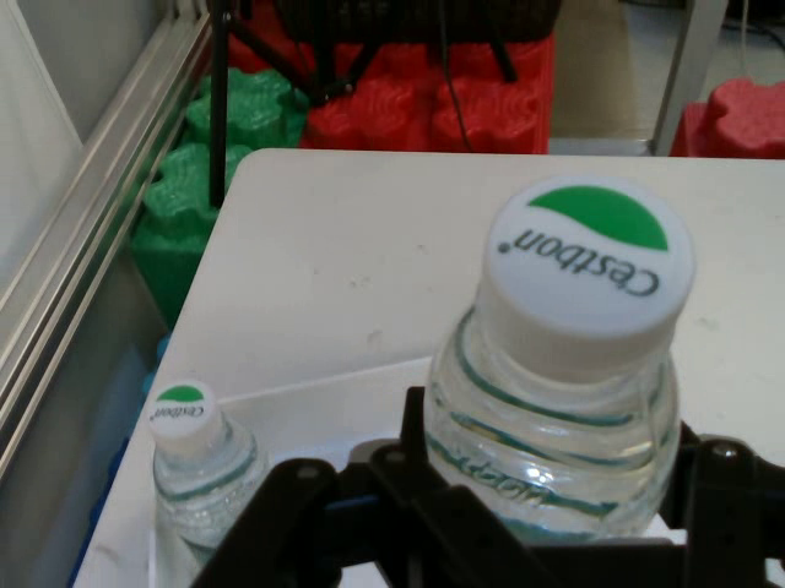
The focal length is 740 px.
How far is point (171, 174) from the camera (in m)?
0.838
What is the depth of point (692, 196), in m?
0.680
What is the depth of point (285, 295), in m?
0.638
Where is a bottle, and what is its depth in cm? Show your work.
Location: (209, 459)
Edge pixels: (158, 498), (236, 422)
Size in pixels = √((236 − 158)² + (498 − 422)²) = 109 px
Actual size ≈ 5.4 cm
Distance from the camera = focal length × actual size / size in pixels = 740 × 5.4 / 109 = 36.7 cm
